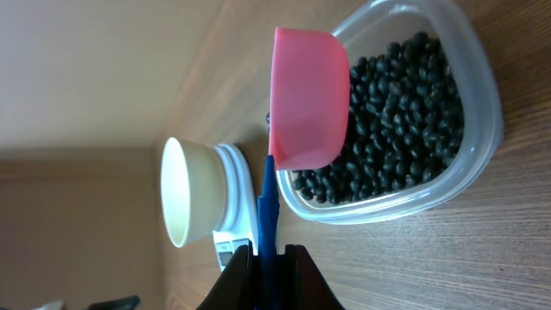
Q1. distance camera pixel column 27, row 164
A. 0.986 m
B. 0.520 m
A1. A.

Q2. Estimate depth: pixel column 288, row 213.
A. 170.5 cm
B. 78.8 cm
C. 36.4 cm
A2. C.

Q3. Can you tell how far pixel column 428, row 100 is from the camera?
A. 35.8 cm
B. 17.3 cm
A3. B.

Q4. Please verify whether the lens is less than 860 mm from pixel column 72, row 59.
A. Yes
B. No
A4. A.

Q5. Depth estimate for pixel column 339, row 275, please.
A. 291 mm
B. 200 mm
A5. A.

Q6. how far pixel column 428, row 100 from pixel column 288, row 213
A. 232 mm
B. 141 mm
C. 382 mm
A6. A.

